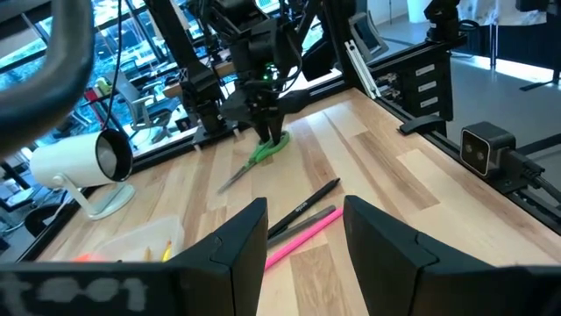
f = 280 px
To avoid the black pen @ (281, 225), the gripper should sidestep right.
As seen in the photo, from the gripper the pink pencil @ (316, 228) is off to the right.
